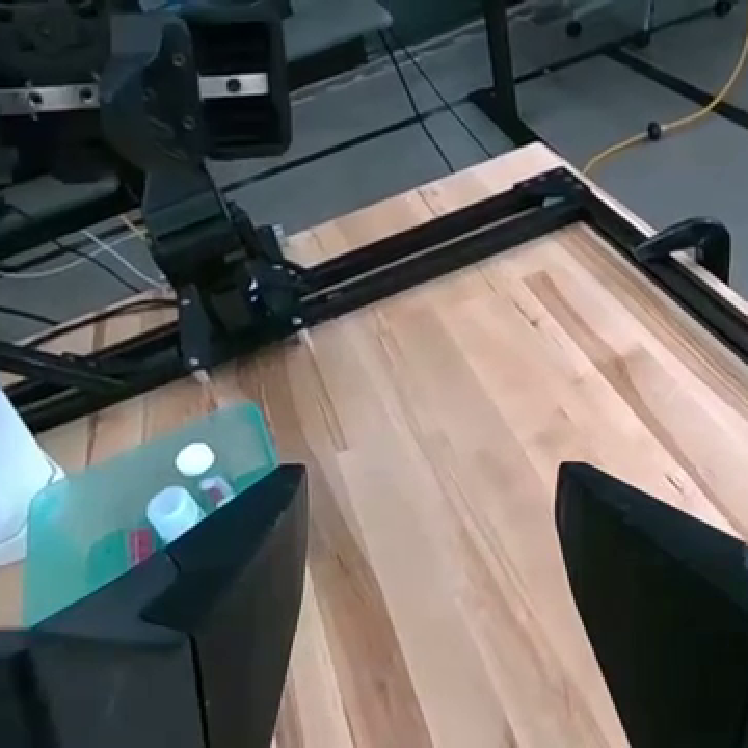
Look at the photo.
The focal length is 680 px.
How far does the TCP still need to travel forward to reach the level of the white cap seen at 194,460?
0.340 meters
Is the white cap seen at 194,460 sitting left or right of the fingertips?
left
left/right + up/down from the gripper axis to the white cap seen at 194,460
0.144 meters left; 0.175 meters down
